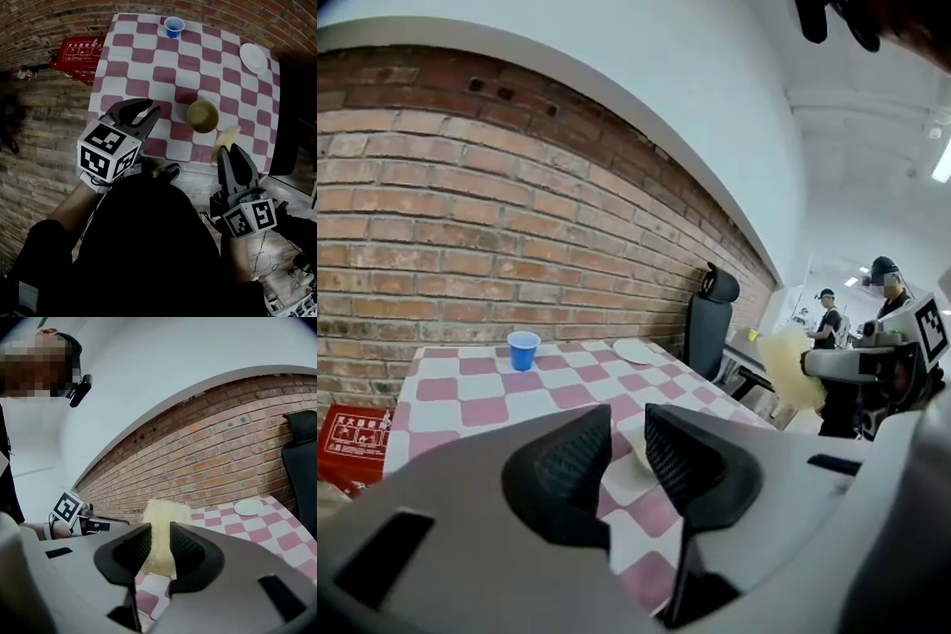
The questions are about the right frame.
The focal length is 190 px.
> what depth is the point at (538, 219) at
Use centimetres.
approx. 41.6 centimetres
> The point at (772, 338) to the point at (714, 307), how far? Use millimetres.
approx. 836 millimetres
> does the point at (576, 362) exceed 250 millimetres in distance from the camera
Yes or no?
yes
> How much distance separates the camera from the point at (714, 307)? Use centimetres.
approx. 96.4 centimetres
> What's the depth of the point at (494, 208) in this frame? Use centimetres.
approx. 34.1 centimetres
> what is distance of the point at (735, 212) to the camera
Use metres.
approx. 0.798 metres
